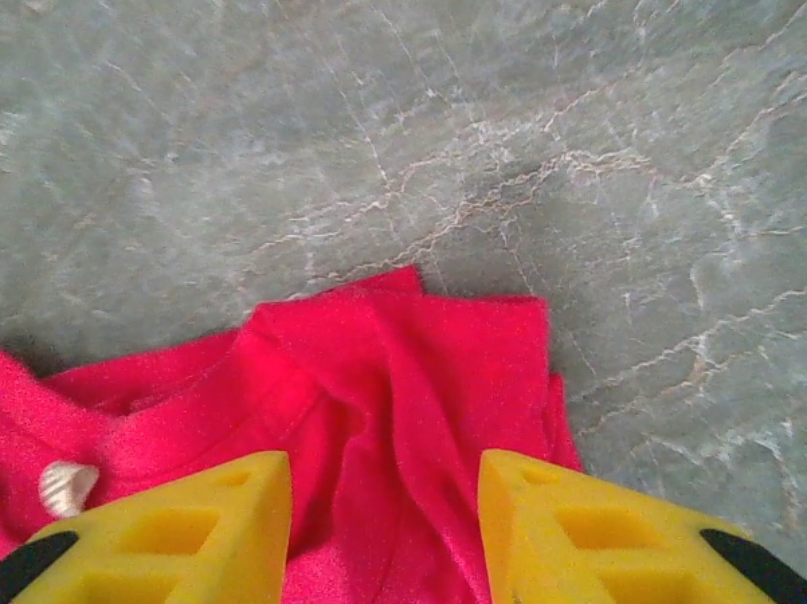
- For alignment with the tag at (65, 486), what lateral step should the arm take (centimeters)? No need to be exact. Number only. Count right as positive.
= -9
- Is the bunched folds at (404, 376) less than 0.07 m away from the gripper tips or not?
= Yes
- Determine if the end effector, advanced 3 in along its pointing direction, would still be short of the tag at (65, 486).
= No
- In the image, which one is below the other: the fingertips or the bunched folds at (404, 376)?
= The fingertips
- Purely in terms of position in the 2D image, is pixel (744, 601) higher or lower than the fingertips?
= Lower
